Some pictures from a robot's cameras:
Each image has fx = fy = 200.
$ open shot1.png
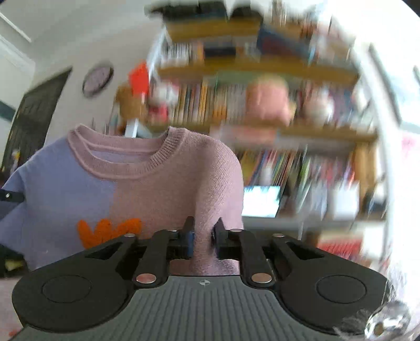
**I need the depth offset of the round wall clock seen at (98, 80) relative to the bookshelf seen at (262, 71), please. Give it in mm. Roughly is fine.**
518 mm.

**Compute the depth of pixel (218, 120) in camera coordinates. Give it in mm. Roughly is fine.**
636 mm.

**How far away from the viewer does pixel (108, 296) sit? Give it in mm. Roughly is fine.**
44 mm.

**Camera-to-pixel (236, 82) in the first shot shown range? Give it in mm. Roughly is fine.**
769 mm.

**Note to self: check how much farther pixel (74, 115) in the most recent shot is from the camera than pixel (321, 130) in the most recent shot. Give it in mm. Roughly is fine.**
650 mm.

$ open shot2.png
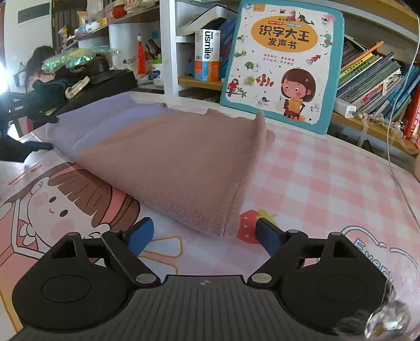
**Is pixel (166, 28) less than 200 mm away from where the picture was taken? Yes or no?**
No.

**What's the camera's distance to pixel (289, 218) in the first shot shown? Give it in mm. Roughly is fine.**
518 mm.

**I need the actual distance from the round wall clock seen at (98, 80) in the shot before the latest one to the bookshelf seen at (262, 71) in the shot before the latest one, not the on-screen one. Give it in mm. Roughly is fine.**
1209 mm.

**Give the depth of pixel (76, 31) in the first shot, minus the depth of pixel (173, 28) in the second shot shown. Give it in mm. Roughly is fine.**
970 mm.

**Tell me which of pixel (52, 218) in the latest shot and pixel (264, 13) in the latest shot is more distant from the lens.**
Pixel (264, 13) in the latest shot.

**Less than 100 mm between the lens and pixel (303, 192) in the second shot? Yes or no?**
No.

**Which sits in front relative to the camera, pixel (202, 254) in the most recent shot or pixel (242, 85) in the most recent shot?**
Pixel (202, 254) in the most recent shot.

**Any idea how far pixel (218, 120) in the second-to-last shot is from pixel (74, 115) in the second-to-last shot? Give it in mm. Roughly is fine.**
1207 mm.

